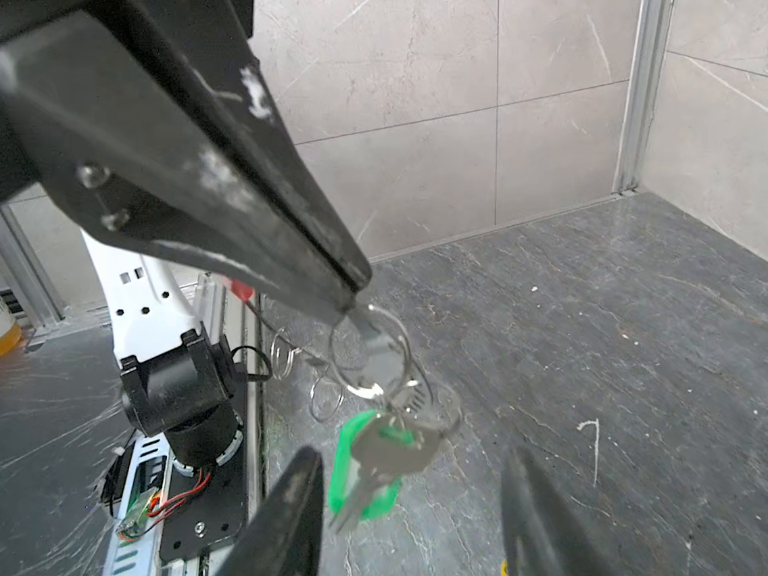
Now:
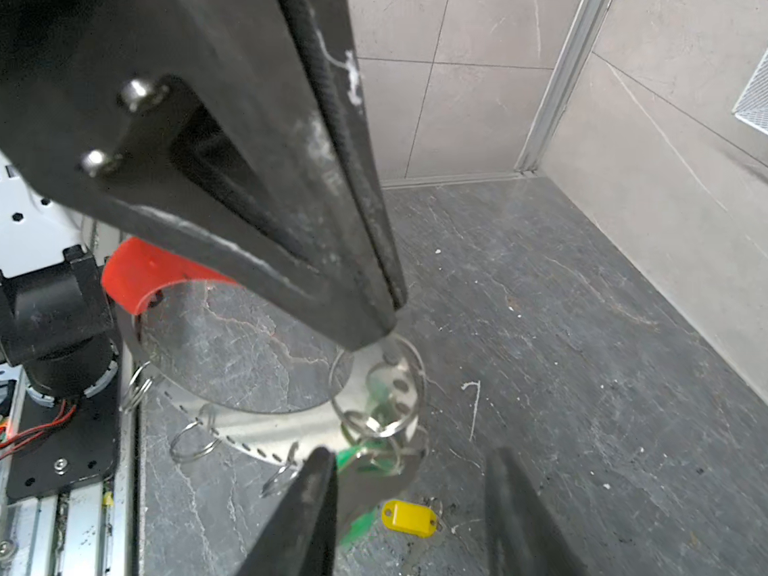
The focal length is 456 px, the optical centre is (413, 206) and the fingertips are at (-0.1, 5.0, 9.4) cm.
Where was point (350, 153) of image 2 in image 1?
[262, 163]
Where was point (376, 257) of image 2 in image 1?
[314, 247]
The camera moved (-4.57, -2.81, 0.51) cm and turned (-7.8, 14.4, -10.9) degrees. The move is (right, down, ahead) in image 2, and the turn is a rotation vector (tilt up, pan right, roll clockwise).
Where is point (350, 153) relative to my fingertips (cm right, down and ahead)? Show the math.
Same point in image 1: (262, 163)
Lens distortion: small
Without the rotation = (262, 163) rotated by (7.8, -14.4, 10.9) degrees = (133, 45)
Shift in x = 133 - 350 = -217 px
Pixels from centre = 133 - 413 = -280 px
Depth = (focal length * move right - pixels from centre * move ahead) / shift = (456 * (-4.57) - (-280) * 0.51) / (-217) = (-2083.92 - (-142.8)) / (-217) = -1941.12 / (-217) = 8.9 cm
Right of the camera = (x - centre x) * depth / focal length = (350 - 413) * 8.9 / 456 = -1.2 cm
Down from the camera = (y - centre y) * depth / focal length = (153 - 206) * 8.9 / 456 = -1.0 cm
Offset = (right, down, depth) - fingertips = (-1.2, -1.0, 8.9) - (-0.1, 5.0, 9.4) = (-1.1, -6.0, -0.5) cm
Between the fingers? no
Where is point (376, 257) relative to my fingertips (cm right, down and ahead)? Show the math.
Same point in image 1: (314, 247)
Lens distortion: small
Without the rotation = (314, 247) rotated by (7.8, -14.4, 10.9) degrees = (184, 153)
Shift in x = 184 - 376 = -192 px
Pixels from centre = 184 - 413 = -229 px
Depth = (focal length * move right - pixels from centre * move ahead) / shift = (456 * (-4.57) - (-229) * 0.51) / (-192) = (-2083.92 - (-116.79)) / (-192) = -1967.13 / (-192) = 10.2 cm
Right of the camera = (x - centre x) * depth / focal length = (376 - 413) * 10.2 / 456 = -0.8 cm
Down from the camera = (y - centre y) * depth / focal length = (257 - 206) * 10.2 / 456 = 1.1 cm
Offset = (right, down, depth) - fingertips = (-0.8, 1.1, 10.2) - (-0.1, 5.0, 9.4) = (-0.7, -3.9, 0.8) cm
Between the fingers? no
